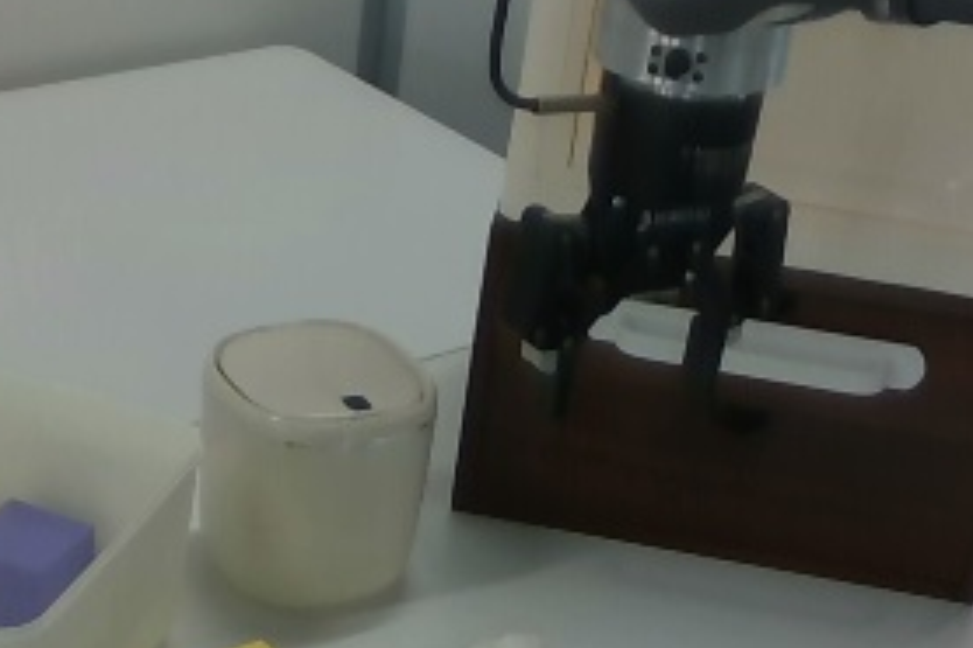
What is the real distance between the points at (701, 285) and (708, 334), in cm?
3.0
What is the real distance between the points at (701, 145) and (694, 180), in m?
0.016
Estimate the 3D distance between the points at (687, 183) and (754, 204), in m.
0.078
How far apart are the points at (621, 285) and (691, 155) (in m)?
0.072
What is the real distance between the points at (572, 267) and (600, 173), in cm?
5.2
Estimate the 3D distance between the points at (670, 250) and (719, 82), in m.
0.098
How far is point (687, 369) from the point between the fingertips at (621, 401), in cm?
4.4
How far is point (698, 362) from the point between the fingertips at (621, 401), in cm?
4.6
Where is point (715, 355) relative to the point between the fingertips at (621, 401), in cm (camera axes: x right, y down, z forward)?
4.7, -2.3, -0.1
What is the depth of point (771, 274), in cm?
104.9
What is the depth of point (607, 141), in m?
0.978
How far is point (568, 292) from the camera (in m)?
1.018
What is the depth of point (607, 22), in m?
0.957
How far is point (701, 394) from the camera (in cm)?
107.4
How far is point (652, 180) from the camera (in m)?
0.968
